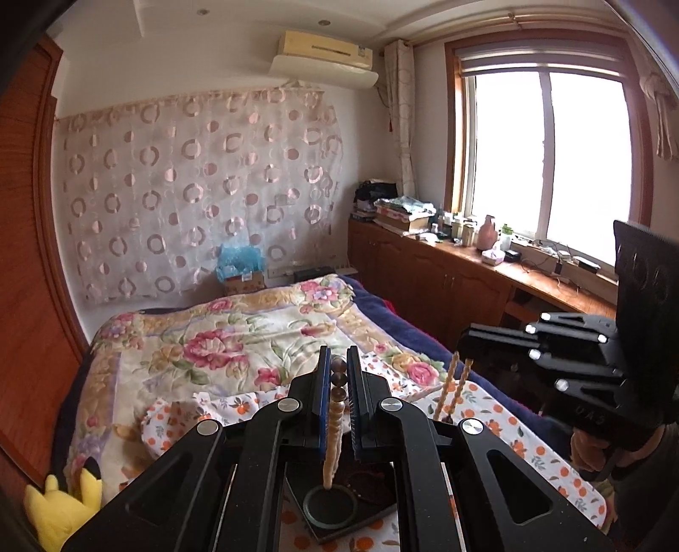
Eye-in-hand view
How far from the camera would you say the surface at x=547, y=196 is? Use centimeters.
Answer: Around 118.6 cm.
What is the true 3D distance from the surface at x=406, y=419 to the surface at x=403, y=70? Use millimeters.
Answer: Around 2380 mm.
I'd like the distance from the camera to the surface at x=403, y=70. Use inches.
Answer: Around 60.1 in.
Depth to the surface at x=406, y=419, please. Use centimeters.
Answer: Around 7.1 cm.
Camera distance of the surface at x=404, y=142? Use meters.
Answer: Around 1.833 m.
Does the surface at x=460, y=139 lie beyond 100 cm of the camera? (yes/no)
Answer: Yes.
